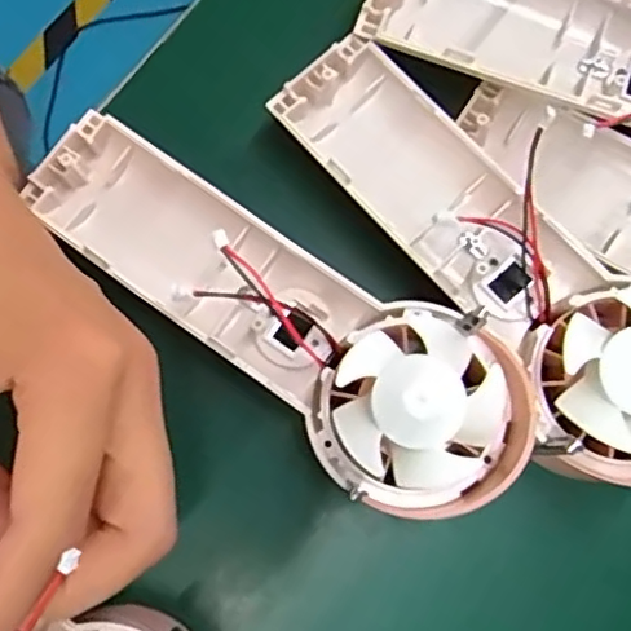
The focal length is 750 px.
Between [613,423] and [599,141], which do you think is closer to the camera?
[613,423]

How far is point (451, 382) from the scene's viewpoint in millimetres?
212

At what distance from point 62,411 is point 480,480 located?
0.402 feet

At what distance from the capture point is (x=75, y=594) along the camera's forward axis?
0.630 ft

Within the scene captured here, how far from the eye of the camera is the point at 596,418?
0.215 metres

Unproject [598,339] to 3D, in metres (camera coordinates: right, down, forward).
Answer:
(0.088, 0.007, 0.234)

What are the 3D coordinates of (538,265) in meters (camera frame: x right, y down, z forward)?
(0.071, -0.016, 0.238)

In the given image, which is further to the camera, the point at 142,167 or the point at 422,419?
the point at 142,167

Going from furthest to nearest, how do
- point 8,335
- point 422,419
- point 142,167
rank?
point 142,167 > point 422,419 > point 8,335

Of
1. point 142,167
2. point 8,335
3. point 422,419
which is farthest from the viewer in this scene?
point 142,167

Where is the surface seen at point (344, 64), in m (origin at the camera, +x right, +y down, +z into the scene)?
(0.010, -0.087, 0.258)

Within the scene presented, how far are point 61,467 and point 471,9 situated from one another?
20.7 cm

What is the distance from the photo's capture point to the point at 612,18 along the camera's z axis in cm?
26.0

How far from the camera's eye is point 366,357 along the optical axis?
0.218 m

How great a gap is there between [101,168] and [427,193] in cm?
11.3

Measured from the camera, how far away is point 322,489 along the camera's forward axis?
25.2 cm

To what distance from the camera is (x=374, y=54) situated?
0.255 m

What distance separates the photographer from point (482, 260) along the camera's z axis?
24.9 cm

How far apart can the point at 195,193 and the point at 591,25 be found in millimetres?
148

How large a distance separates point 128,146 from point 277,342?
0.270ft

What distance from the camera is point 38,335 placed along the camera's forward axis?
0.184 m

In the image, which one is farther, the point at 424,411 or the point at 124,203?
the point at 124,203
